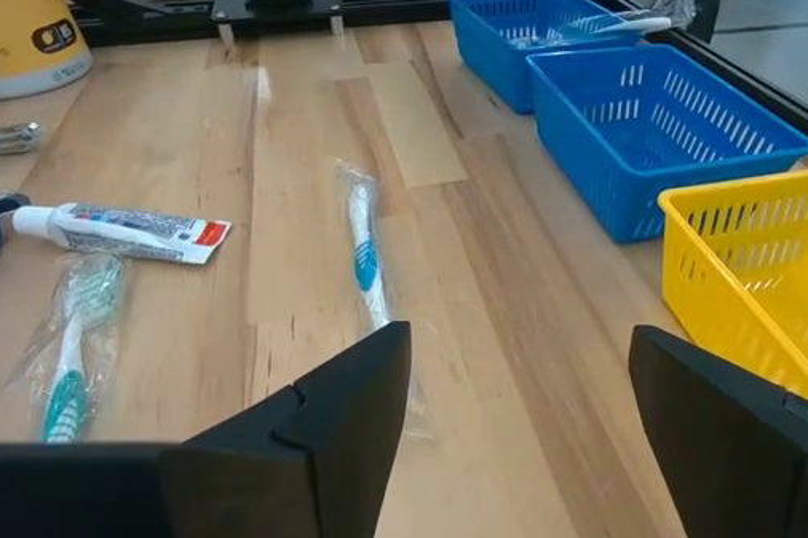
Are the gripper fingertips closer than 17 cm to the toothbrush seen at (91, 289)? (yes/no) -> no
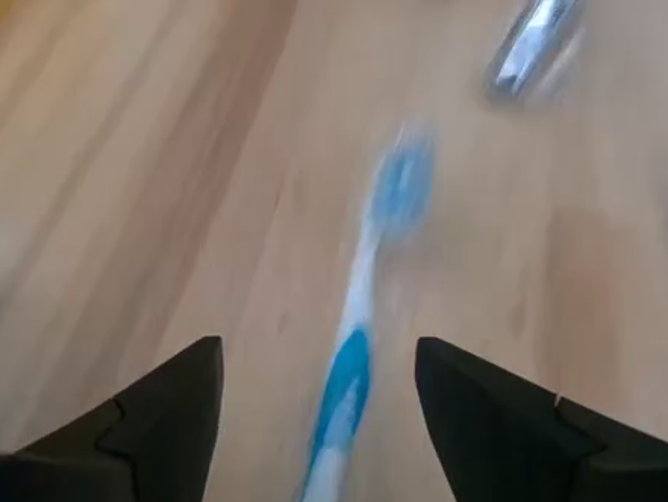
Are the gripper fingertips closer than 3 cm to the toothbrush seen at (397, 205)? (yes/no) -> no
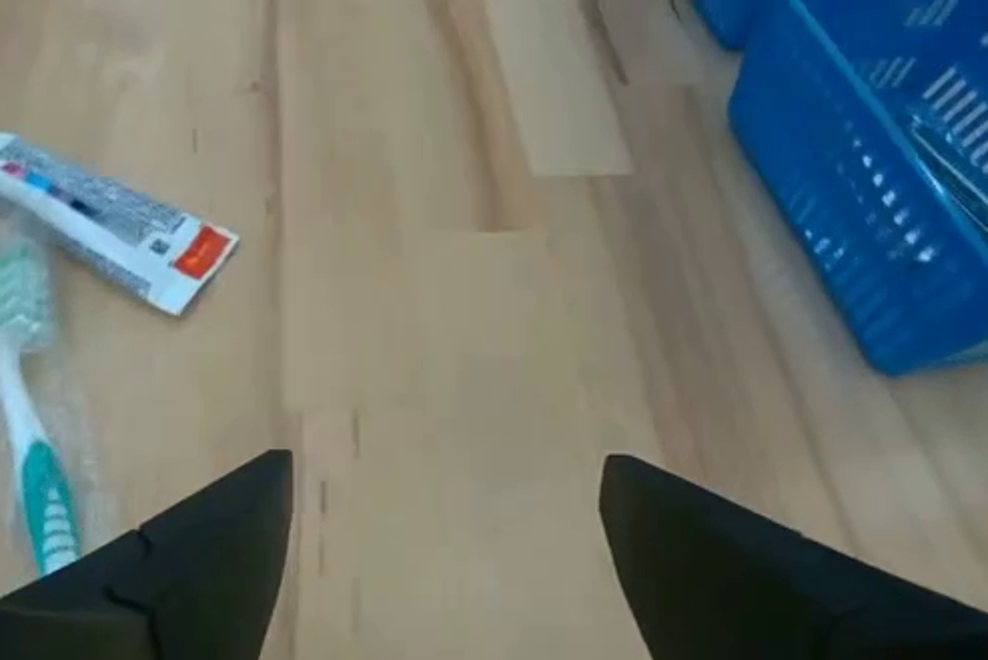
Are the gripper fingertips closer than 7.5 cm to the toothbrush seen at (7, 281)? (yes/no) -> no
